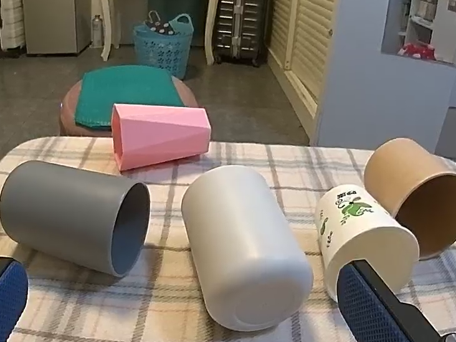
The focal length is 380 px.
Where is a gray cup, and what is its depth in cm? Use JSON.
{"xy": [82, 217], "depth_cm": 24.2}
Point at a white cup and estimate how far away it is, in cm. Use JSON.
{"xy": [356, 228], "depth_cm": 22.8}
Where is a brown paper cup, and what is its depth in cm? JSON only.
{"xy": [432, 200], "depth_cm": 30.9}
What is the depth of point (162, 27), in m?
2.095
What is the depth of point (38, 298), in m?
0.247
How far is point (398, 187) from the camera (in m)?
0.271
